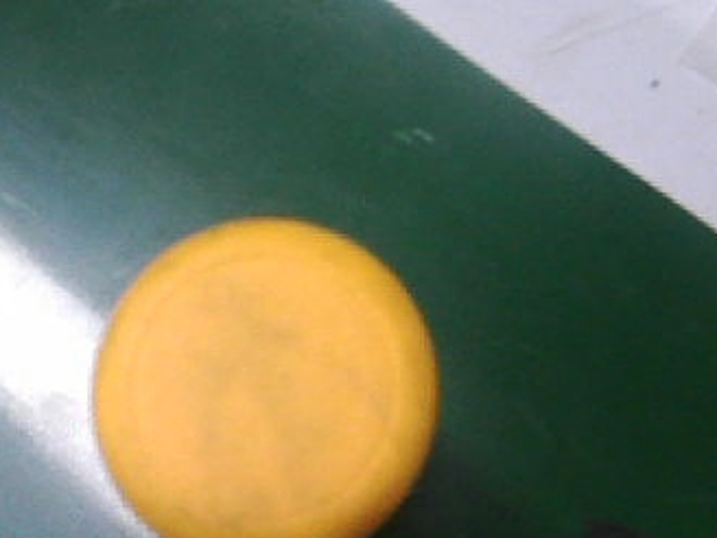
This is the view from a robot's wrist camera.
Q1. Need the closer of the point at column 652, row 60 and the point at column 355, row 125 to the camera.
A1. The point at column 355, row 125.

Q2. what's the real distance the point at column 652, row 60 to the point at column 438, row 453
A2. Approximately 14.4cm.

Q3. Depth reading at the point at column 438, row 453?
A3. Approximately 18.8cm.

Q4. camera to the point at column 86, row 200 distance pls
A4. Approximately 19.7cm.

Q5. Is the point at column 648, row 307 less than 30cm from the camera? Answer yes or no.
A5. Yes.

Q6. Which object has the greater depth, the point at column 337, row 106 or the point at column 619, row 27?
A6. The point at column 619, row 27.

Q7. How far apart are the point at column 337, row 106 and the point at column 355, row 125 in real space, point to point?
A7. Approximately 0.5cm.

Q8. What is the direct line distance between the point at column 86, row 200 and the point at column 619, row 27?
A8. Approximately 15.7cm.

